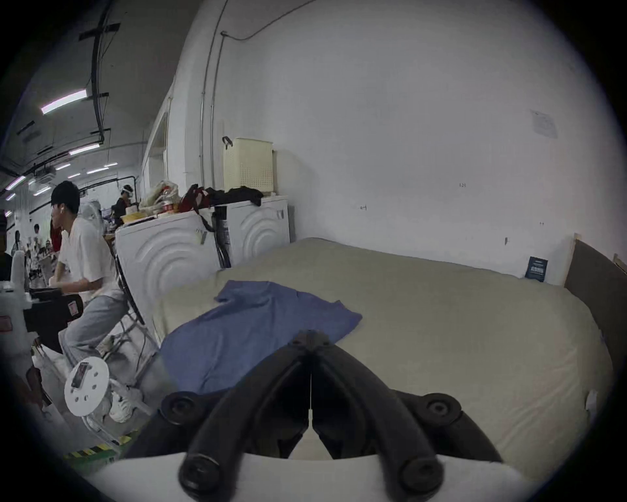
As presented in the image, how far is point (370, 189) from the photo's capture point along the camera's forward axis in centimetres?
115.7

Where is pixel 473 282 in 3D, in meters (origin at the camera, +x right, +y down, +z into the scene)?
(0.763, 0.148, 0.665)

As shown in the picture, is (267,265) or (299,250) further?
(299,250)

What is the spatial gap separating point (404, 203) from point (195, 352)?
125.5 cm

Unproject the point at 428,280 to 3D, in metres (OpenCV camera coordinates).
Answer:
(0.526, 0.131, 0.739)

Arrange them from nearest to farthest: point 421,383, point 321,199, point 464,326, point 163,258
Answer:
point 421,383, point 464,326, point 163,258, point 321,199

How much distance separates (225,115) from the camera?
1566 mm

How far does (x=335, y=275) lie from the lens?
0.836m

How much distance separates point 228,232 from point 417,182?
3.921 ft

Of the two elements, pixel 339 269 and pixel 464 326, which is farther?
pixel 339 269

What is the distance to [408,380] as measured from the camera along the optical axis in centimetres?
31.4

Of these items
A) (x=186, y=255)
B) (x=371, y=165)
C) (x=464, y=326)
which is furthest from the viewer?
(x=371, y=165)

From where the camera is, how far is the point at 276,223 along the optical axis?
137.5cm

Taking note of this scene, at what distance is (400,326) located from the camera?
487 mm

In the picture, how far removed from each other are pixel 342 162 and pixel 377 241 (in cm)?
60.8

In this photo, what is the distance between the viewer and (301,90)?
1.191 metres

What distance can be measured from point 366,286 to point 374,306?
14.1 centimetres

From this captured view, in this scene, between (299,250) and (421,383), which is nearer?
(421,383)

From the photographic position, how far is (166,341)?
1.380ft

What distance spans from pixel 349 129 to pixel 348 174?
336 millimetres

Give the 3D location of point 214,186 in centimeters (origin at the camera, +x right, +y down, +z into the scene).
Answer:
(-105.2, -68.6, 171.3)

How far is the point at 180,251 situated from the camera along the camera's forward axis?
2.662ft

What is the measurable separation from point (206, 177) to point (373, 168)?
1605mm
